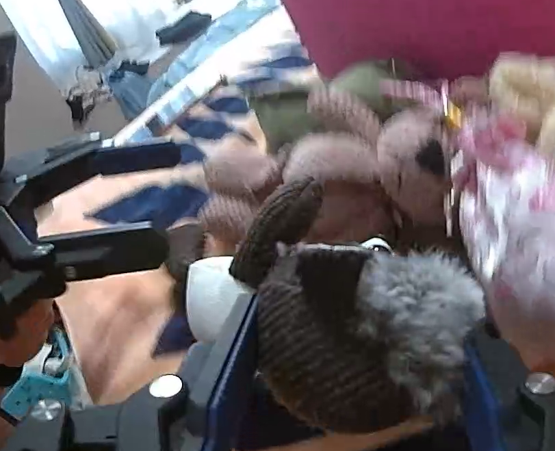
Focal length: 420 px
The z-distance from the camera to the point at (460, 369) is 9 centimetres.
The distance between the lens and the point at (493, 51) is 19 centimetres.
The point at (196, 382) lies at a distance from the point at (460, 369) of about 6 centimetres.
